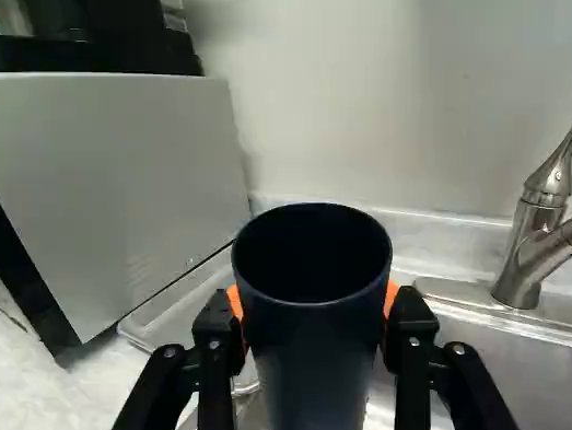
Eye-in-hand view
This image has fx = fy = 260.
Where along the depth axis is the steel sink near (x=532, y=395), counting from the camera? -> 30.6 cm
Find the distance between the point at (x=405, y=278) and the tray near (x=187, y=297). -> 36.8 cm
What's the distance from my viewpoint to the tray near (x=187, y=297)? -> 45.0 cm
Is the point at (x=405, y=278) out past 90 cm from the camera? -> no
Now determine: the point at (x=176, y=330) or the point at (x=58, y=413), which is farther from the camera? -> the point at (x=176, y=330)
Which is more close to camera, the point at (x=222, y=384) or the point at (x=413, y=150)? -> the point at (x=222, y=384)
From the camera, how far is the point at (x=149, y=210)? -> 39.1 cm
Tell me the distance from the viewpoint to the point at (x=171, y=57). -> 42.9 cm
